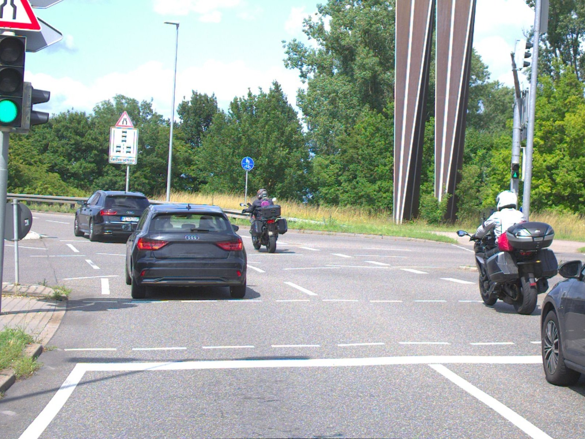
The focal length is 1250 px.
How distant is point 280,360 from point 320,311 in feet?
15.9

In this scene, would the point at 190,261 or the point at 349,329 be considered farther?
the point at 190,261

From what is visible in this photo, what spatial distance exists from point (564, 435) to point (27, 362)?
4.96 metres

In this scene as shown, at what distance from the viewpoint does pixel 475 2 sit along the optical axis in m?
56.6

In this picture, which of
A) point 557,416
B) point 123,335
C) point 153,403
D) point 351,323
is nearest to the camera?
point 557,416

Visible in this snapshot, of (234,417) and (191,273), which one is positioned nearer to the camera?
(234,417)

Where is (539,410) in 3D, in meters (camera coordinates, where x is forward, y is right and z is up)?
(9.21, 1.82, -1.40)

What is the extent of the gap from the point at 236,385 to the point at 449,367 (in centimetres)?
233

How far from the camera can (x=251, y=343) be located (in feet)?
44.0

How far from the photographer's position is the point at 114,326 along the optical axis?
49.7ft

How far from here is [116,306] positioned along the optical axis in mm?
17664

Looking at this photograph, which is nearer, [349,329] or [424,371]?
[424,371]

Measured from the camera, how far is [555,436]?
27.0 ft

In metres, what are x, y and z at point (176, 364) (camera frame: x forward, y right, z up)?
(11.86, -1.10, -1.36)

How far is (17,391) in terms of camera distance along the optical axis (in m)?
10.1

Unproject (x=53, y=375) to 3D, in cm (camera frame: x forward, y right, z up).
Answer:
(1114, -212, -137)

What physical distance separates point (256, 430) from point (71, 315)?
8207 mm

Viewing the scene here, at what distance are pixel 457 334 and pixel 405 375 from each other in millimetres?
3533

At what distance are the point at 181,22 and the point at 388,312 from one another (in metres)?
38.3

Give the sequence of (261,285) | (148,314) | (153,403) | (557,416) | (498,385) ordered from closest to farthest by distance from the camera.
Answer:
(557,416)
(153,403)
(498,385)
(148,314)
(261,285)

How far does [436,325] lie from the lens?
15.6 meters

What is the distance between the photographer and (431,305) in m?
18.4

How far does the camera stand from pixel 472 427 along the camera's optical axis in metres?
8.50
